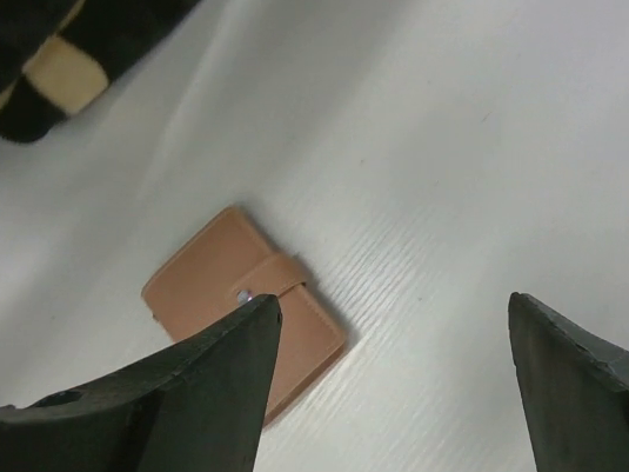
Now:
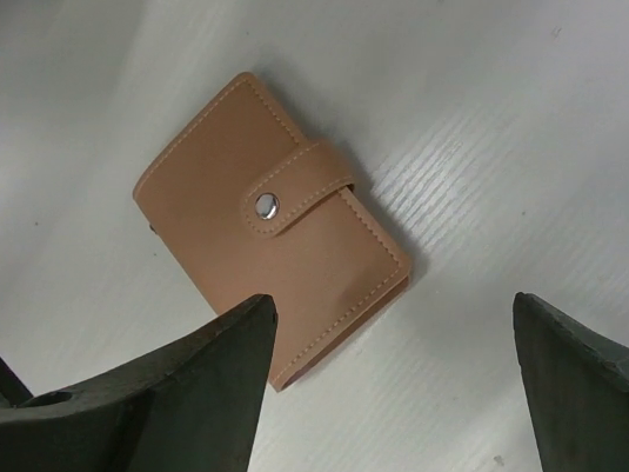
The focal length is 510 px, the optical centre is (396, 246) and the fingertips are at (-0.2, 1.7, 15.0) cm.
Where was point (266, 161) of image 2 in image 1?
[244, 267]
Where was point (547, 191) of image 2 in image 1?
[434, 283]
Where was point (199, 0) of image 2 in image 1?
[195, 157]
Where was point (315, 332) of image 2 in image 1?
[280, 386]
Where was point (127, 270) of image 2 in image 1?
[127, 350]
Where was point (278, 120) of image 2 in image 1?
[253, 240]
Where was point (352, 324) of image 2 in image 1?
[304, 379]
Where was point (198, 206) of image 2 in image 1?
[192, 300]
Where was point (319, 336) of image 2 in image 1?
[280, 389]
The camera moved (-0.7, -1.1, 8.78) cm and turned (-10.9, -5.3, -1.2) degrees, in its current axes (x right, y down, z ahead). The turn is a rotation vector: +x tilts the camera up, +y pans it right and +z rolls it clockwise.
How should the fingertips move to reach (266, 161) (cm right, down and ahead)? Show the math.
In image 1: (244, 267)
Lens distortion: small
Corrected for the turn = (244, 267) rotated by (10.9, 5.3, 1.2) degrees = (294, 167)
Shift in x = 294 - 266 = 28 px
Pixels from centre = 294 - 396 = -102 px
Depth = (focal length * move right - pixels from centre * move ahead) / shift = (510 * (-0.7) - (-102) * 8.78) / 28 = (-357 - (-895.56)) / 28 = 538.56 / 28 = 19.2 cm
Right of the camera = (x - centre x) * depth / focal length = (266 - 396) * 19.2 / 510 = -4.9 cm
Down from the camera = (y - centre y) * depth / focal length = (161 - 246) * 19.2 / 510 = -3.2 cm
Offset = (right, down, depth) - fingertips = (-4.9, -3.2, 19.2) - (-0.2, 1.7, 15.0) = (-4.7, -4.9, 4.2) cm
Is that point where the fingertips would close? no
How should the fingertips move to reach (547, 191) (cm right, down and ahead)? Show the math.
In image 1: (434, 283)
Lens distortion: small
Corrected for the turn = (434, 283) rotated by (10.9, 5.3, 1.2) degrees = (483, 187)
Shift in x = 483 - 547 = -64 px
Pixels from centre = 483 - 396 = 87 px
Depth = (focal length * move right - pixels from centre * move ahead) / shift = (510 * (-0.7) - 87 * 8.78) / (-64) = (-357 - 763.86) / (-64) = -1120.86 / (-64) = 17.5 cm
Right of the camera = (x - centre x) * depth / focal length = (547 - 396) * 17.5 / 510 = 5.2 cm
Down from the camera = (y - centre y) * depth / focal length = (191 - 246) * 17.5 / 510 = -1.9 cm
Offset = (right, down, depth) - fingertips = (5.2, -1.9, 17.5) - (-0.2, 1.7, 15.0) = (5.4, -3.6, 2.5) cm
Is that point where the fingertips would close? no
